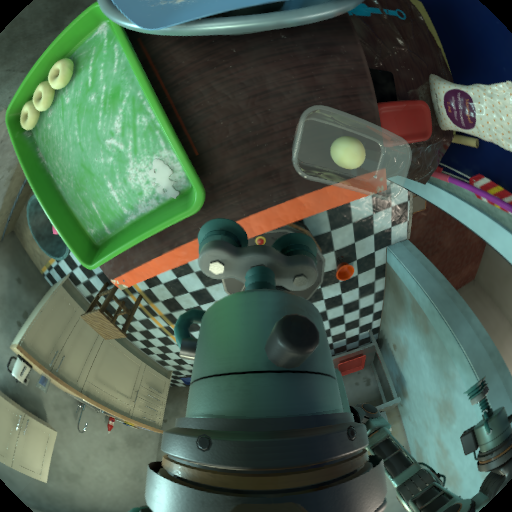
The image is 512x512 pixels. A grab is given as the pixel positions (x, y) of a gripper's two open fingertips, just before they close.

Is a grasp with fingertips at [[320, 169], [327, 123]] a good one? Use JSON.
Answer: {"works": false, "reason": "slips"}

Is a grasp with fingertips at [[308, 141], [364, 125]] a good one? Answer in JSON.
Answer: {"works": false, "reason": "slips"}

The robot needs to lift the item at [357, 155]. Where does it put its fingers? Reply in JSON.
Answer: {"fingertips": [[338, 172], [347, 129]]}

